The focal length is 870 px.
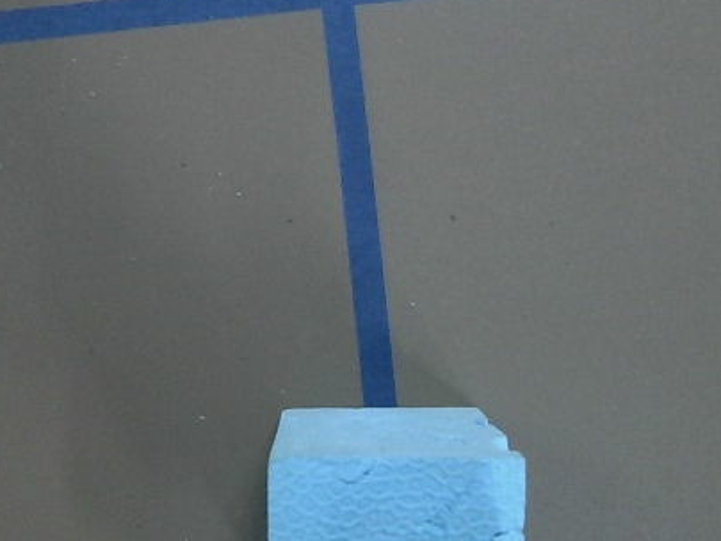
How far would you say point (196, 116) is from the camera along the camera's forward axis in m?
0.264

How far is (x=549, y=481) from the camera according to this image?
0.257 m

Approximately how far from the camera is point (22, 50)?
0.267 m

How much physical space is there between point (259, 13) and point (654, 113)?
123 mm

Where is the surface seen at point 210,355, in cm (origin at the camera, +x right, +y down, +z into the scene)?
(-4.4, 2.5, 26.3)

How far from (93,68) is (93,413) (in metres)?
0.103

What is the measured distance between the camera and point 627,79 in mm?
255

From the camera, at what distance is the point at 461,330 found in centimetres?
25.9

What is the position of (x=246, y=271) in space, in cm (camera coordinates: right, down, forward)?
(-3.4, 0.0, 26.3)

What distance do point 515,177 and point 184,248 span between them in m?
0.101

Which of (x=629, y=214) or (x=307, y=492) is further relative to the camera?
(x=629, y=214)

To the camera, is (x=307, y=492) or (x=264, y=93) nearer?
(x=307, y=492)

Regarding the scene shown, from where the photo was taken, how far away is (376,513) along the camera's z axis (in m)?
0.201

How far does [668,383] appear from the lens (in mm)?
255

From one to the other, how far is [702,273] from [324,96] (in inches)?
4.92

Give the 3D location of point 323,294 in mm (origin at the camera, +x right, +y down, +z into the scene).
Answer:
(-11, 7, 261)

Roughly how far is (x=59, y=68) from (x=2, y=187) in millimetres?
40

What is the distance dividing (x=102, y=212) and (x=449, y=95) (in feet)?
0.359

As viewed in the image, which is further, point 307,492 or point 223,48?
point 223,48

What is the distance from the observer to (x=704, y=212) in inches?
10.00

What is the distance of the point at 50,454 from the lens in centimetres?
26.6
